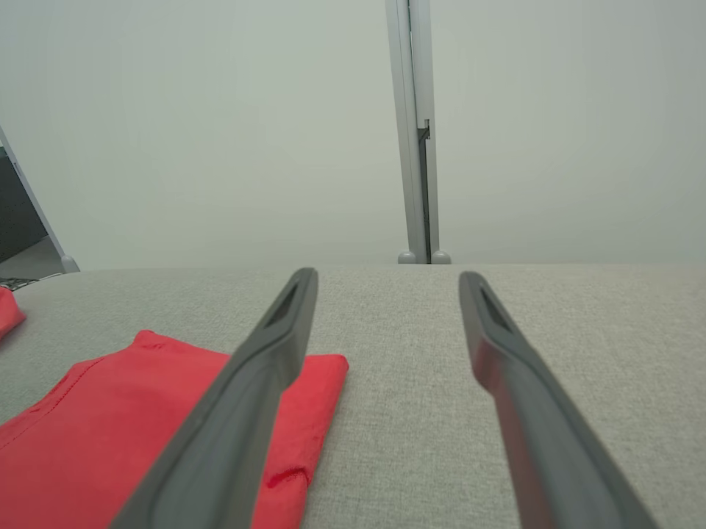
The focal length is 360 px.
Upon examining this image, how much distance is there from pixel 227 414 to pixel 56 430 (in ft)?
0.843

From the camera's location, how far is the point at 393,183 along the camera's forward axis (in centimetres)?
67.0

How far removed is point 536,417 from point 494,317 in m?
0.030

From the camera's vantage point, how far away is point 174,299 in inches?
17.28

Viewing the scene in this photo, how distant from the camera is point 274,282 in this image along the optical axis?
1.462 feet

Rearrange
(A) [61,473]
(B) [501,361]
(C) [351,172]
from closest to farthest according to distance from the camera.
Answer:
(B) [501,361]
(A) [61,473]
(C) [351,172]

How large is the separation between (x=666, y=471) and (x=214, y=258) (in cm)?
88.7

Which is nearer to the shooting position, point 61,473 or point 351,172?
point 61,473

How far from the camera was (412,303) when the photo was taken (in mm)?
349

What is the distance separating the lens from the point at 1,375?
0.354 m

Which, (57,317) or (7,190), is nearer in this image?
(57,317)

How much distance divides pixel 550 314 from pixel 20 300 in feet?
2.225

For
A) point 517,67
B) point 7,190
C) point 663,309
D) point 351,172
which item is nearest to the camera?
point 663,309

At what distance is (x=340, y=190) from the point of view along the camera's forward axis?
0.709 metres

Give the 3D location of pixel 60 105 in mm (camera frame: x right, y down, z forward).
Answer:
(-632, -345, 812)

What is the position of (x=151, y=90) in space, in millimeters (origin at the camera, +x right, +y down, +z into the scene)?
(-393, -343, 730)

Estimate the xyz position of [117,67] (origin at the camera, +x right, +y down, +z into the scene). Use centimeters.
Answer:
(-46.0, -38.5, 72.8)

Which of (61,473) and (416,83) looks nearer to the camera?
(61,473)

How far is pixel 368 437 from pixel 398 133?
53.1 centimetres

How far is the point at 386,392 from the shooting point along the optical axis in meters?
0.252

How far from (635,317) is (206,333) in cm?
39.0

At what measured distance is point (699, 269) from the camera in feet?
1.120

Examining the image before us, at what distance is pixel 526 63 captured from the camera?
1.688 ft
